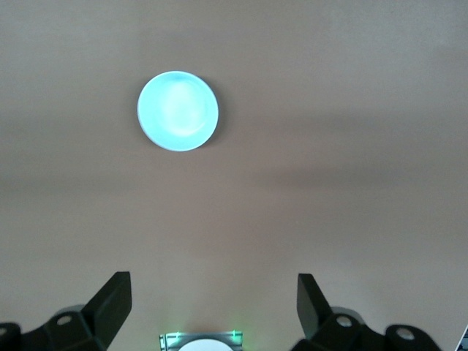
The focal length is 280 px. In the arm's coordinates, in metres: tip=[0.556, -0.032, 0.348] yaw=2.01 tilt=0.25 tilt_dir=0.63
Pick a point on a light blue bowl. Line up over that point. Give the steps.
Light blue bowl: at (178, 104)
Where the gripper would land: (217, 140)
Offset right in the picture ~ -0.061 m
Offset up in the picture ~ 0.063 m
Picture right, in the arm's axes = (cos(yaw), sin(yaw)) = (cos(2.01), sin(2.01)) = (-0.425, 0.905)
Picture up, in the arm's axes = (-sin(yaw), cos(yaw)) = (-0.905, -0.425)
Move = offset right * picture right + offset up * picture up = -0.061 * (-0.425, 0.905) + 0.063 * (-0.905, -0.425) = (-0.031, -0.082) m
New position = tip + move = (0.556, -0.032) + (-0.031, -0.082) = (0.525, -0.114) m
Distance to move = sqrt((-0.031)**2 + (-0.082)**2) = 0.088 m
Lined up to begin with (within 0.02 m)? 0.088 >= 0.02, so no
